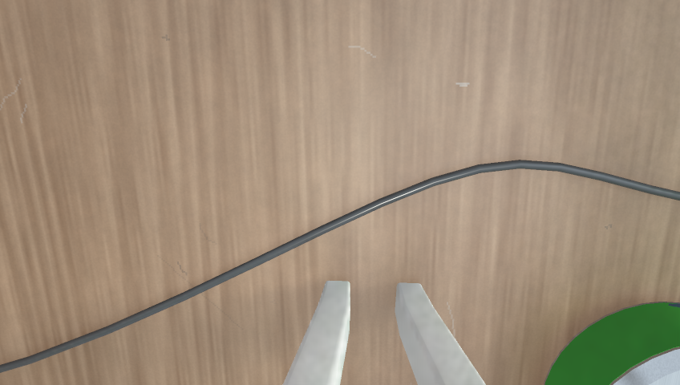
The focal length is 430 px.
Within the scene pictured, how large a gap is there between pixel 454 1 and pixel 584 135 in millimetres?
67

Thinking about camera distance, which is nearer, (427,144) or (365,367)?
(427,144)

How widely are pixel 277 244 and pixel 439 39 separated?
0.311 ft

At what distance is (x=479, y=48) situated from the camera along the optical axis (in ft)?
0.485

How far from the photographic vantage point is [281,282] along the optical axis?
17.1 centimetres

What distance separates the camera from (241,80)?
0.151 m

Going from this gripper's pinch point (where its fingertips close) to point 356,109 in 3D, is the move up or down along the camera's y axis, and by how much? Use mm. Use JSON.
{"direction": "up", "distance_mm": 71}

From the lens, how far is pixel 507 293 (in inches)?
6.74

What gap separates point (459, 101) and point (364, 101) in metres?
0.033

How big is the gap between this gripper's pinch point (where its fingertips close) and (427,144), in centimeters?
6.3

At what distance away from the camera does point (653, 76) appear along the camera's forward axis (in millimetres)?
150

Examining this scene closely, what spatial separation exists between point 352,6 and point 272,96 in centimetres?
4.1

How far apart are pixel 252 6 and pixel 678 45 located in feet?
0.479

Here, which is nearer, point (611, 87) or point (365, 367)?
point (611, 87)

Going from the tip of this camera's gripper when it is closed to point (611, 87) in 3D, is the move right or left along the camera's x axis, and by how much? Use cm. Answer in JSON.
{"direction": "right", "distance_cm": 8.2}

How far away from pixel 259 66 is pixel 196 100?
0.026m

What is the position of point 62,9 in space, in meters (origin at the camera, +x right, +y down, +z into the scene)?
(-0.094, -0.062, 0.145)

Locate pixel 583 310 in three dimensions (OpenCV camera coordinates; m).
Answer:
(0.098, 0.048, 0.173)

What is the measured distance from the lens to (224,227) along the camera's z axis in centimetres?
16.5

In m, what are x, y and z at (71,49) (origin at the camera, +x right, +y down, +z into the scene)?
(-0.093, -0.049, 0.149)

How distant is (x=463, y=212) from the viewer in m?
0.163

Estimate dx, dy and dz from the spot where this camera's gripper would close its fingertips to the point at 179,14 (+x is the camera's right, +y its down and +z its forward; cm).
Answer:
(-6.7, -10.2, -2.5)

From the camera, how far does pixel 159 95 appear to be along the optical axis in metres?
0.152

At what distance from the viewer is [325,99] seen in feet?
0.500
